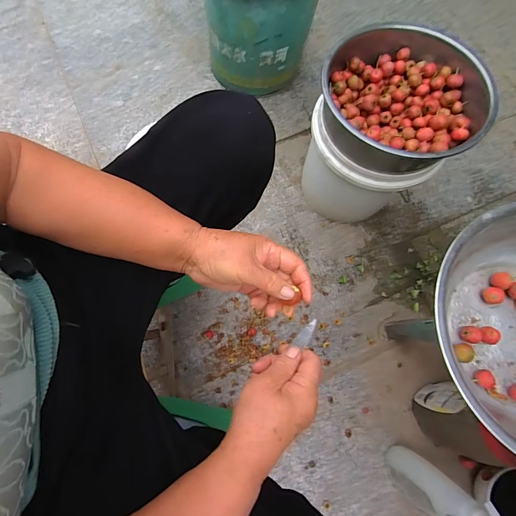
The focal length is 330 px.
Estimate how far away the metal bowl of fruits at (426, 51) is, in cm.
60.6
